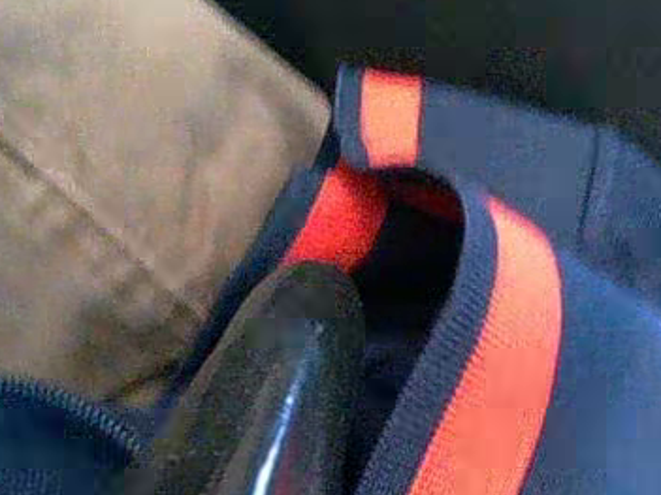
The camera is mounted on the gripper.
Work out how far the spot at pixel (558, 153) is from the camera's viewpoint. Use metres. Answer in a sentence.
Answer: The range from the camera to the spot at pixel (558, 153) is 0.163 m.
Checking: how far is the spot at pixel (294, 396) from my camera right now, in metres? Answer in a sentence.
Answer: The z-distance from the camera to the spot at pixel (294, 396) is 0.070 m.
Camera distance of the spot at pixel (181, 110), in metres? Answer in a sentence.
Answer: The camera sees the spot at pixel (181, 110) at a depth of 0.141 m.
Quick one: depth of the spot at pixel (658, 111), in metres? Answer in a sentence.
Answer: The camera depth at the spot at pixel (658, 111) is 0.214 m.
